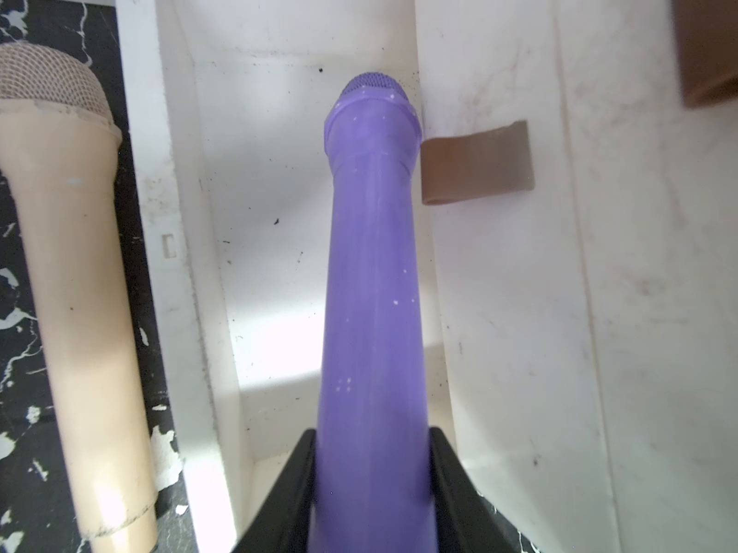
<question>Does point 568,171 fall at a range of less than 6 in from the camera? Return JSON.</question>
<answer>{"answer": true}</answer>
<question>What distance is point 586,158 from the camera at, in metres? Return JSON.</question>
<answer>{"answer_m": 0.074}</answer>
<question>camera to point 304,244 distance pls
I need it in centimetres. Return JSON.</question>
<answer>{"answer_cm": 20.9}</answer>
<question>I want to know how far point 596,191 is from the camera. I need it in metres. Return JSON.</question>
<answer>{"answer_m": 0.072}</answer>
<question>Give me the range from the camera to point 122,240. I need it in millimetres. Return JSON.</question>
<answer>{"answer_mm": 180}</answer>
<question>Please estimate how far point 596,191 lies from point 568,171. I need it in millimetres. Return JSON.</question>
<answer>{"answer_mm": 9}</answer>
